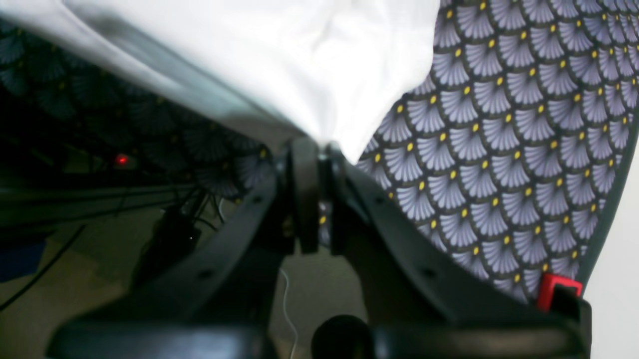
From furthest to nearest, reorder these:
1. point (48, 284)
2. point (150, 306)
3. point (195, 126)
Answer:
point (48, 284), point (195, 126), point (150, 306)

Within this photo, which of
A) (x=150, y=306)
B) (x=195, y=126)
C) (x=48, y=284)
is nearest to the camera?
(x=150, y=306)

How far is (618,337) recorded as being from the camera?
21.6 centimetres

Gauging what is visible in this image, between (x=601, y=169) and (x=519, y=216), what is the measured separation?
0.263ft

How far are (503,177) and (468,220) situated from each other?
0.140 ft

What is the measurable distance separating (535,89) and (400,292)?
231 millimetres

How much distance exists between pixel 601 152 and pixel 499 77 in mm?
104

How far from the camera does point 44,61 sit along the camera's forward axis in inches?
6.91

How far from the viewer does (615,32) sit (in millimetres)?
214

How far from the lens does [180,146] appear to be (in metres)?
0.185

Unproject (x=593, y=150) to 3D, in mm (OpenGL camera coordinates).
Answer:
(217, 23, -214)

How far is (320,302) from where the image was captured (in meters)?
0.933

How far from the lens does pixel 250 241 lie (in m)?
0.068

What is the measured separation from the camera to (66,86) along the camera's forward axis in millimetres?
177

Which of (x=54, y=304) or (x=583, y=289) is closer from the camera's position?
(x=583, y=289)

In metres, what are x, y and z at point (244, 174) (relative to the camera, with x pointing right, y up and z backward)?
(-0.052, 0.004, -0.188)

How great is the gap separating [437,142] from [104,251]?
1.081m

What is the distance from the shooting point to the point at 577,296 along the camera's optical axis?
200 millimetres

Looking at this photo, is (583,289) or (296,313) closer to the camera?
(583,289)

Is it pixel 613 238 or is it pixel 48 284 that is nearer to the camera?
pixel 613 238

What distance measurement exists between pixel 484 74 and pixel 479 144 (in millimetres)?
54

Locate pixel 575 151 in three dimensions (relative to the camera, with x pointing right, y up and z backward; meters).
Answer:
(0.201, 0.022, -0.212)

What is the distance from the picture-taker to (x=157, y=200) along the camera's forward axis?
0.602 m
